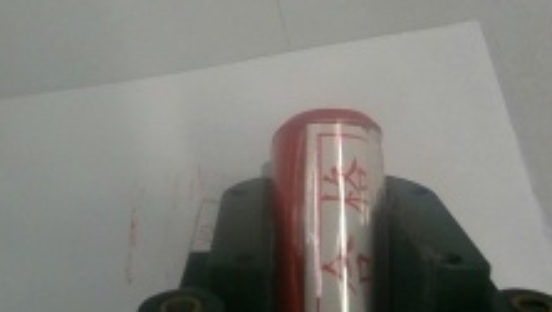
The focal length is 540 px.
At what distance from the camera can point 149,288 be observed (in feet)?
0.42

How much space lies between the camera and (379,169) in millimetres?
98

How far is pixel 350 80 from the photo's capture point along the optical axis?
0.492ft

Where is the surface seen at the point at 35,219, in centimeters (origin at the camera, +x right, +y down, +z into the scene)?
(-6.0, 1.6, 13.3)

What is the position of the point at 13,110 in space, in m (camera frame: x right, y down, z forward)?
(-0.069, -0.012, 0.143)

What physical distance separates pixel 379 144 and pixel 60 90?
9.0 cm

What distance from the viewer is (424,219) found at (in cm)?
8.6

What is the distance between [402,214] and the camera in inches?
3.51

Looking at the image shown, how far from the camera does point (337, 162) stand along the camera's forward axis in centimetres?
9.5

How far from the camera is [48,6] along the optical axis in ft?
0.51

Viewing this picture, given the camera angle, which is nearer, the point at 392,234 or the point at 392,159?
the point at 392,234

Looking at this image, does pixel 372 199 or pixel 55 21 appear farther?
pixel 55 21

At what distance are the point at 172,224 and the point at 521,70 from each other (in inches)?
4.28

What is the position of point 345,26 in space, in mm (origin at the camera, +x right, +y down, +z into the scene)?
(20, -37, 159)

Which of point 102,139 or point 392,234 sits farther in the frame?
point 102,139

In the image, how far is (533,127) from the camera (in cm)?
15.3

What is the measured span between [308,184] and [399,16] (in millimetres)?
87

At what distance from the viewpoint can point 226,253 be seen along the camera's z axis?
0.08 m

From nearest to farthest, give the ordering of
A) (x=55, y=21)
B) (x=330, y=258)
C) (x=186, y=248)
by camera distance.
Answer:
1. (x=330, y=258)
2. (x=186, y=248)
3. (x=55, y=21)

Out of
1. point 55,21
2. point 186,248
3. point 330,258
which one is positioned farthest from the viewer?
point 55,21

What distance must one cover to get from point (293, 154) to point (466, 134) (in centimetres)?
7.0

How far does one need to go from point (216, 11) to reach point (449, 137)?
7.4 centimetres
